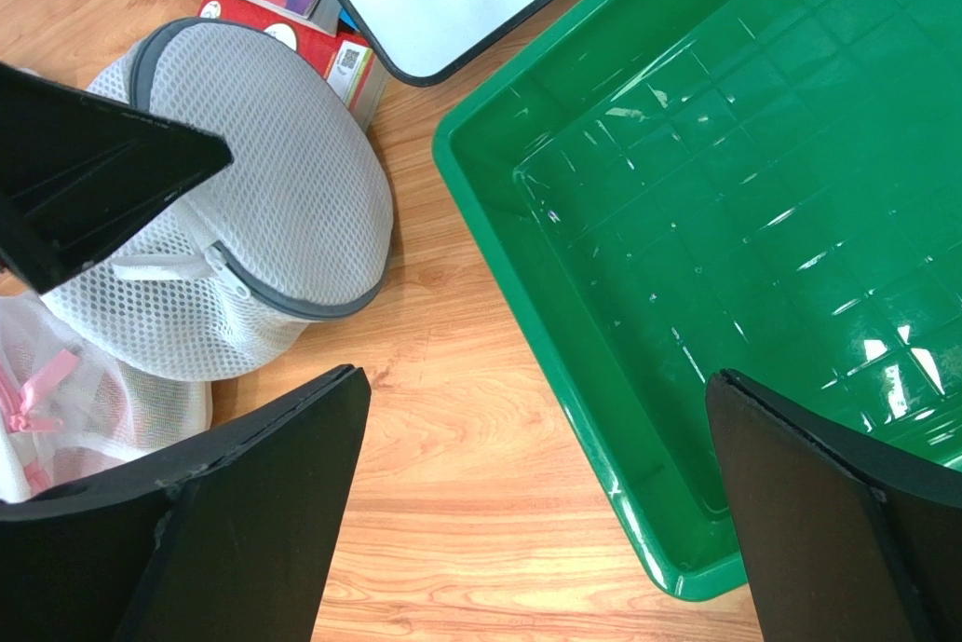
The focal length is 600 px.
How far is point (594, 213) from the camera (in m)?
0.325
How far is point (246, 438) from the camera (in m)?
0.096
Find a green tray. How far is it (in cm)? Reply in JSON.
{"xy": [816, 182], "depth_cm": 27.9}
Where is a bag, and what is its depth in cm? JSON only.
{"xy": [263, 203], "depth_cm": 28.5}
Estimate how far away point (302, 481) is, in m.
0.110
